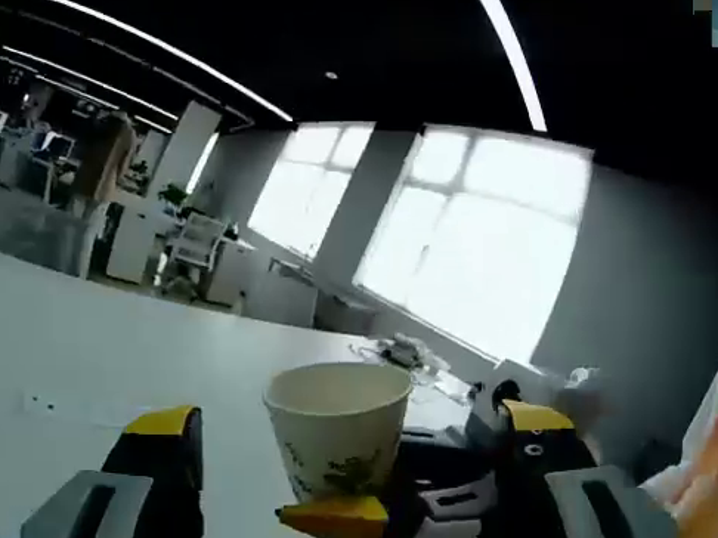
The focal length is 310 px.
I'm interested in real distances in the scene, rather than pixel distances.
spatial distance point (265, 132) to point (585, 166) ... 4.97m
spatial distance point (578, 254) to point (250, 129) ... 5.84m
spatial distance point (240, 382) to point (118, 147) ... 2.28m
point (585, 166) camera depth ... 1.90m
